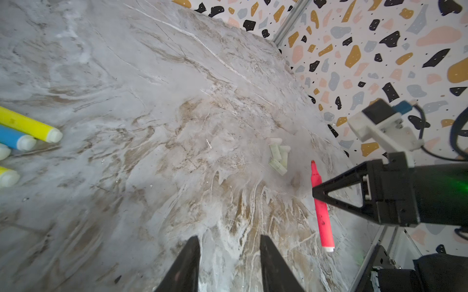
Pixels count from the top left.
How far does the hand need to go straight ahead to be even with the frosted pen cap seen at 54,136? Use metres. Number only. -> 0.100
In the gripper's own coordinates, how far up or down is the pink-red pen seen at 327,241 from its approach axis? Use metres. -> 0.113 down
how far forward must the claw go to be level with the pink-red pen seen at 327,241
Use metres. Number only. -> 0.087
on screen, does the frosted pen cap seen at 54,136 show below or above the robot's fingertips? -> above
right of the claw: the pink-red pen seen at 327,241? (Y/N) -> Y
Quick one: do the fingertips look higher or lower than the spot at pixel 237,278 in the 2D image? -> higher
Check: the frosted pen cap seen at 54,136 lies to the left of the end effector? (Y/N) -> Y
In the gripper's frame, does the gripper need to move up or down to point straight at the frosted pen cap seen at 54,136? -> up
